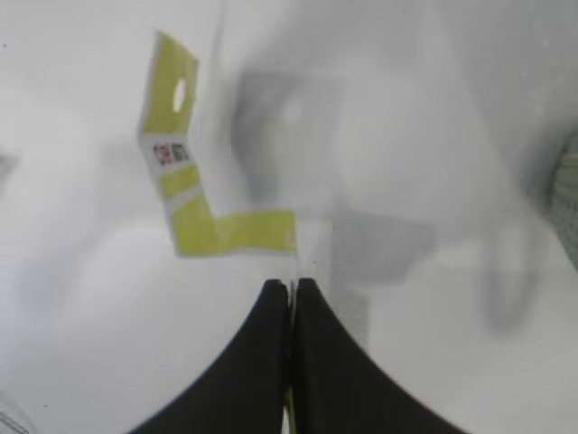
Input: What depth does the camera see the yellow-and-white paper near (185, 195) at? I need it in centimetres. No need to be exact.
Output: 14 cm from the camera.
Input: Based on this photo, what's the distance between the surface at (462, 322) and the yellow-and-white paper near (185, 195)? I need it in centimetres. No need to be exact.
Output: 10 cm
Input: Under 40 cm from the camera, the surface at (462, 322)?
Output: Yes
Input: Camera-to-surface at (25, 202) range? I need it in centimetres. No need to be exact.
Output: 14 cm, roughly.
Input: Depth of the surface at (422, 138) from the viewer? I need it in centimetres. No need to be exact.
Output: 14 cm or so.
Input: Give me the range from the camera to the surface at (164, 221). I need it in centimetres. No need to be exact.
Output: Approximately 14 cm.
